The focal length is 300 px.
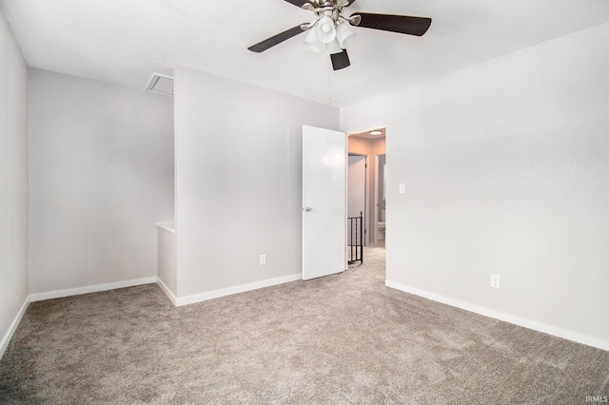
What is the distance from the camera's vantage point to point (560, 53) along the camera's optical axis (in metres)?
2.39

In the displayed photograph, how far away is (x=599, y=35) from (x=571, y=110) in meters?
0.55

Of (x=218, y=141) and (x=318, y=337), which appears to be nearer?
(x=318, y=337)

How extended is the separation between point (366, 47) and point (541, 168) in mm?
1797

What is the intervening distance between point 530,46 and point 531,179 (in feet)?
3.69

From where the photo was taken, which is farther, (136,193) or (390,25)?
(136,193)

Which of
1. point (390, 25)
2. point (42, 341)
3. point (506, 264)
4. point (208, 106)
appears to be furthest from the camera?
point (208, 106)

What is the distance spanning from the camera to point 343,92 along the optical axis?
3725 millimetres

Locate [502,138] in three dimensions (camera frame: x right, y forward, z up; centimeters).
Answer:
(180, 271, 58)

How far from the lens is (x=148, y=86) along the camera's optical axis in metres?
3.55

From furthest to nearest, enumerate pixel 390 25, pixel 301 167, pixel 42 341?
pixel 301 167 > pixel 42 341 > pixel 390 25

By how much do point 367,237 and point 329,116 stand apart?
3.27 metres

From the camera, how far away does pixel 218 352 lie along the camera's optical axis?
7.02ft

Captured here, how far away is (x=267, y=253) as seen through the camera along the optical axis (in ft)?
12.1

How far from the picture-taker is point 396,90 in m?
3.60

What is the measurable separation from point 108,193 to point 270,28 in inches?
106

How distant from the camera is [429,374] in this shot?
187 centimetres

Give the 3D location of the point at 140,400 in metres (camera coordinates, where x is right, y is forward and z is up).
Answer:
(-0.89, 1.62, -1.08)

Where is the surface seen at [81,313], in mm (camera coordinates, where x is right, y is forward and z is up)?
(-2115, 2824, -1051)

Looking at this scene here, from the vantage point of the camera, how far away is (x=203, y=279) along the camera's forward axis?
3.17m

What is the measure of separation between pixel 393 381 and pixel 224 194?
2393 mm

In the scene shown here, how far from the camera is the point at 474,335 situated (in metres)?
2.41
